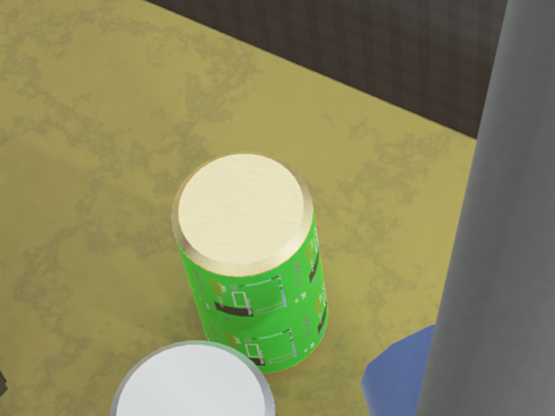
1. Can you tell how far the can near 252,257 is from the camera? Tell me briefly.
About 73.0 cm.
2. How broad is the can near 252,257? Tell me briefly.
Somewhere near 6.4 cm.
